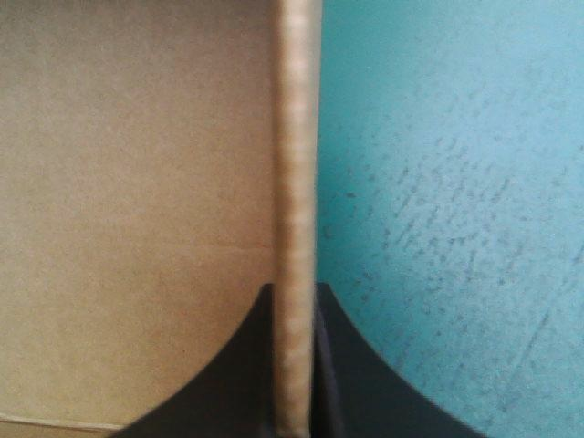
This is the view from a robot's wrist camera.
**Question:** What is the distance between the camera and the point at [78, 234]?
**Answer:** ~19.6cm

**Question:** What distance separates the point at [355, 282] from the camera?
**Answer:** ~24.9cm

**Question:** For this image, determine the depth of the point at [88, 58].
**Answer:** ~18.4cm

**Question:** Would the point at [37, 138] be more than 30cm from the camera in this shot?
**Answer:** No

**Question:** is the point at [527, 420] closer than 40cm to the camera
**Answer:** Yes

